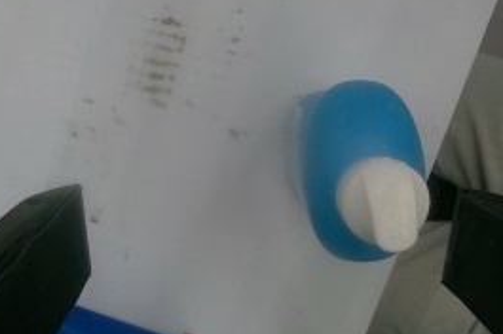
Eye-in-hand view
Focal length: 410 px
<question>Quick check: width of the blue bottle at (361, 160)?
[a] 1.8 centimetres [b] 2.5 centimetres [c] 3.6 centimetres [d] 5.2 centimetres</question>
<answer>d</answer>
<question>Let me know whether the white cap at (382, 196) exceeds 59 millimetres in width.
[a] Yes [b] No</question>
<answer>b</answer>
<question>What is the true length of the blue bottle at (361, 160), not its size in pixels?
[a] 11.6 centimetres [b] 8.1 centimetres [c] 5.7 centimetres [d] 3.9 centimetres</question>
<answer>b</answer>
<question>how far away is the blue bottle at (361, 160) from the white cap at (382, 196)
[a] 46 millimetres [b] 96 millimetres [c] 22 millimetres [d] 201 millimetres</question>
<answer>c</answer>
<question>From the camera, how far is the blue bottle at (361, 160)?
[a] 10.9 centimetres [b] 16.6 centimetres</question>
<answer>b</answer>
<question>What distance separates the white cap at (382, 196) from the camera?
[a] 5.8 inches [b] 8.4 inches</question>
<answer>a</answer>
